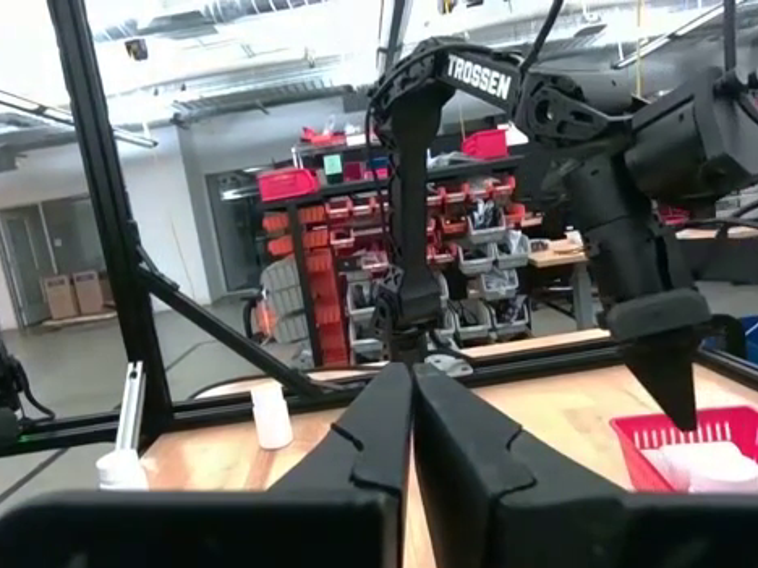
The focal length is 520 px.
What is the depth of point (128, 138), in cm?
480.3
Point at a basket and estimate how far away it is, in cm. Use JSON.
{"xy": [739, 426], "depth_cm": 41.2}
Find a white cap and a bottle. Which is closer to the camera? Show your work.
White cap: at (120, 471), depth ≈ 48.1 cm
Bottle: at (272, 419), depth ≈ 61.8 cm
Depths: 48.1 < 61.8
Closer: white cap
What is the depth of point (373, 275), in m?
2.526
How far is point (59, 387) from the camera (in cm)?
340.0
